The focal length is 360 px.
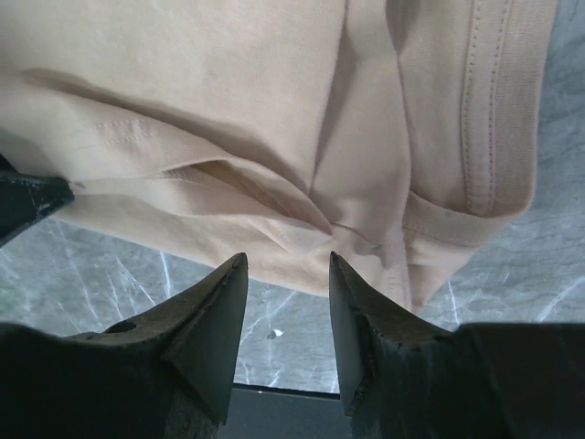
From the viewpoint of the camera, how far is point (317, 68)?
130mm

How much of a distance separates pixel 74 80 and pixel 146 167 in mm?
57

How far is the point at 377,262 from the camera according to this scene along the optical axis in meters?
0.16

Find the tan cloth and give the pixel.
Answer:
(229, 110)

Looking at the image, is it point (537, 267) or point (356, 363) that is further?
point (537, 267)

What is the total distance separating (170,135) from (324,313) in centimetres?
13.6

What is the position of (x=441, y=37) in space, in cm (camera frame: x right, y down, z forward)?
(4.7, -6.0, 11.9)

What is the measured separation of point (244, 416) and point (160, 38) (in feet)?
1.07

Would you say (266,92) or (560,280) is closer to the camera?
(266,92)

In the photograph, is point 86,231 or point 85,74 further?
point 86,231

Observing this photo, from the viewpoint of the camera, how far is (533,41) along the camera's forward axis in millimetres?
113

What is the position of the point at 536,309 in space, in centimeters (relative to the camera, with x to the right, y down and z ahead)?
(11.7, 4.5, 17.6)

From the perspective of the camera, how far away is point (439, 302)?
190mm

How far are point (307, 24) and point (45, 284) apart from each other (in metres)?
0.30

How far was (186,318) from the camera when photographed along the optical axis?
0.08 metres

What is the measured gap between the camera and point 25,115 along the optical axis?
0.542ft

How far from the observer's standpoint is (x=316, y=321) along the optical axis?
0.23 metres

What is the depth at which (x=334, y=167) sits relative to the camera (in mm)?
153
